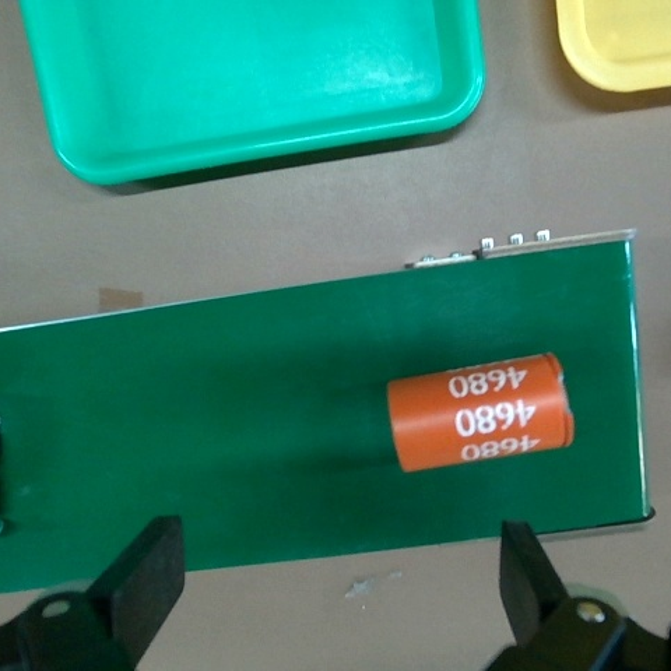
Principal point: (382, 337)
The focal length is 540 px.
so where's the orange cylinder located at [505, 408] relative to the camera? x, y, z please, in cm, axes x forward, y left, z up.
(24.5, -5.6, -3.2)
